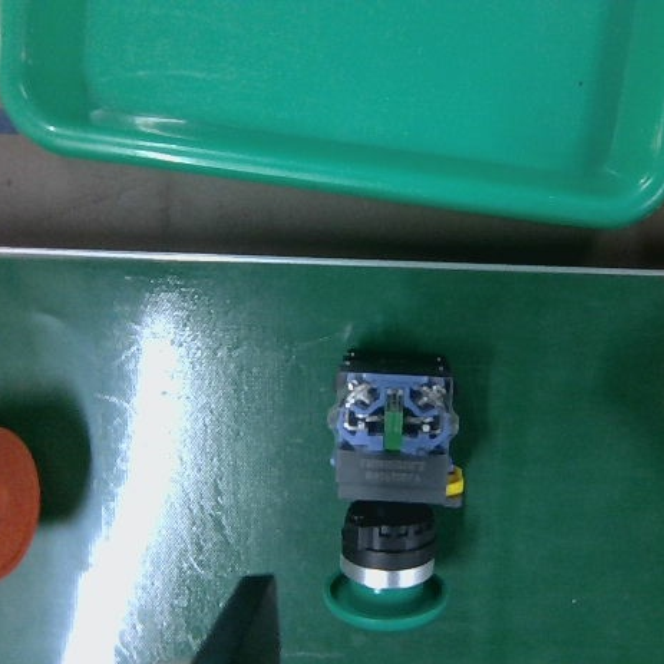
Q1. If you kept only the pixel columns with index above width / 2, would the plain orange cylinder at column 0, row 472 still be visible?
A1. no

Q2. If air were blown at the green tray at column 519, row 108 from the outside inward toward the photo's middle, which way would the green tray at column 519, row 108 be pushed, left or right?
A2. left

